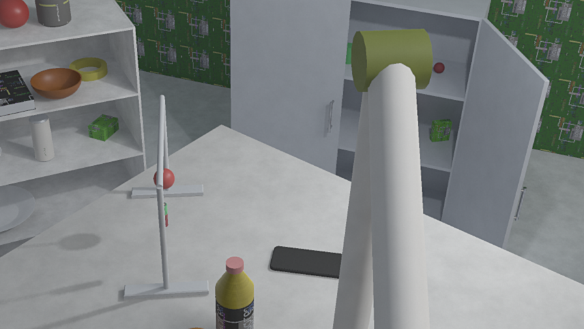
### Range to the bottle located at (234, 297), in cm? Digits only.
126

### Range to point (136, 116), in cm? Digits only.
218

### Depth reading at point (276, 233), in cm? Digits only.
161

### Camera distance of the phone located at (306, 262), in cm? Digits only.
153

### Please tell me the depth of point (273, 143) as seen from the camera. (in cm) Digits only.
290

### Work out how far point (314, 15) is from the camera's viewpoint. (in cm) Digits only.
256

